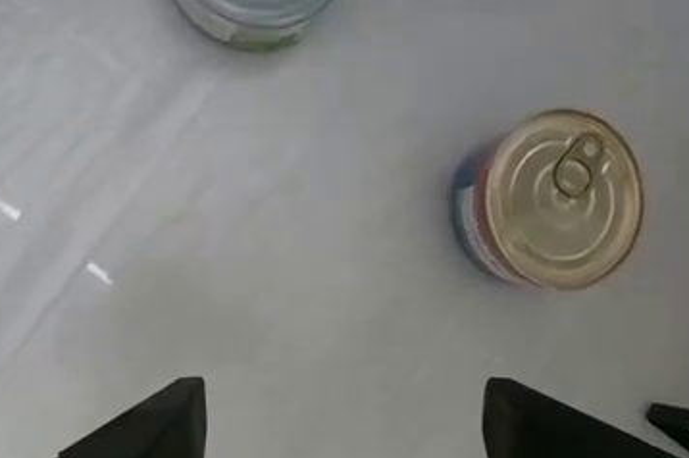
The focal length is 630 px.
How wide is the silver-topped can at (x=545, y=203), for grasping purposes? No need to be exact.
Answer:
Approximately 9 centimetres
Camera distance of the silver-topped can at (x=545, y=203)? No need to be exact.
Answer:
Approximately 29 centimetres
